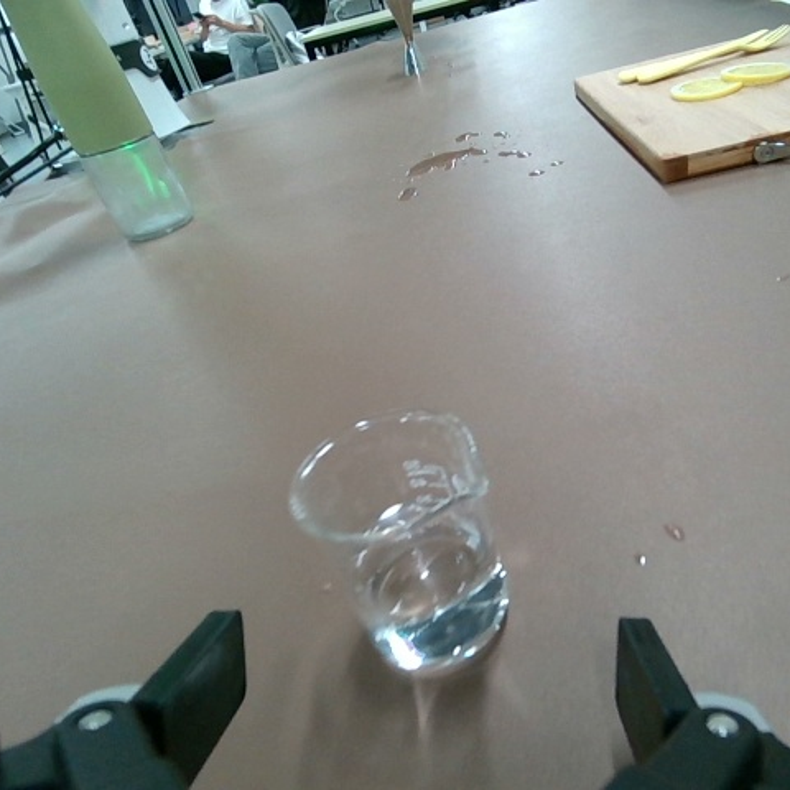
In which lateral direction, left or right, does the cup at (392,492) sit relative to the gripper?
Left.

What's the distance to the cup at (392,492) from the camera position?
24.0 cm.

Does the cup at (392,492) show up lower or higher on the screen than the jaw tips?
Higher.

